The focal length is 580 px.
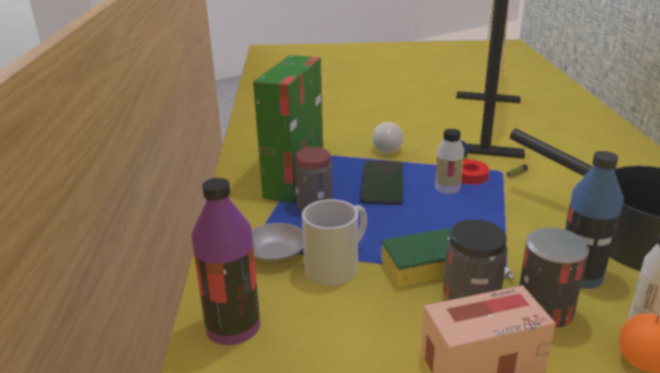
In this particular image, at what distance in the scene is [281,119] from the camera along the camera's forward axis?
946 millimetres

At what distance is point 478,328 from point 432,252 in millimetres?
198

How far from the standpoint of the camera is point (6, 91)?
61.5 centimetres

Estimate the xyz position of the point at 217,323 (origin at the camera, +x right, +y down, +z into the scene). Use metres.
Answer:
(-0.134, 0.163, 0.711)

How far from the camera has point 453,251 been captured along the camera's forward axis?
2.446 ft

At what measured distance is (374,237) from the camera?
0.920m

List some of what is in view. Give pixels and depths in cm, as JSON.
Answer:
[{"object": "bottle", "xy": [449, 162], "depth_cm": 100.8}, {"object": "can", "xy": [554, 271], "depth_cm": 68.8}, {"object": "ball", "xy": [388, 138], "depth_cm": 114.8}, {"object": "jar", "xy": [313, 176], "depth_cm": 94.0}]

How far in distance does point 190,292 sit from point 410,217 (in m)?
0.372

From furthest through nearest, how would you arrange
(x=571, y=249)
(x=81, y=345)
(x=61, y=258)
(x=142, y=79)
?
(x=142, y=79)
(x=81, y=345)
(x=61, y=258)
(x=571, y=249)

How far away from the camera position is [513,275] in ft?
2.725

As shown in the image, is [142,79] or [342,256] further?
[142,79]

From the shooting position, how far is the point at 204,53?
5.903 ft

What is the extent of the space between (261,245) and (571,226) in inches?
17.76

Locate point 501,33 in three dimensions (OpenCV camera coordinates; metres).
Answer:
(0.318, -0.283, 1.057)

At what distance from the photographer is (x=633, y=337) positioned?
65.0 cm

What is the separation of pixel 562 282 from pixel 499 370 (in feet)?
0.439

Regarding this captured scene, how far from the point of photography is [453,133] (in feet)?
3.268
